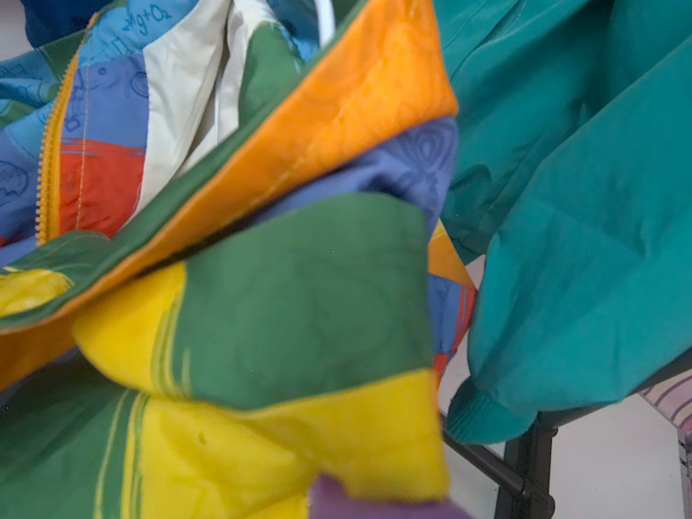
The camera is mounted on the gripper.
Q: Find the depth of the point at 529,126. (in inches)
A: 7.7 inches.
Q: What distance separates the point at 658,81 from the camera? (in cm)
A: 11.1 centimeters.
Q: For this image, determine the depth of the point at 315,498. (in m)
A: 0.070 meters.
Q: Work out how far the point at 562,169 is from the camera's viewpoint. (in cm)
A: 14.0 centimeters.
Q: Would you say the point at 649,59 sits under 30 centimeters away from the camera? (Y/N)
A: Y.
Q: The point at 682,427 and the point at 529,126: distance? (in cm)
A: 68.4 centimeters.
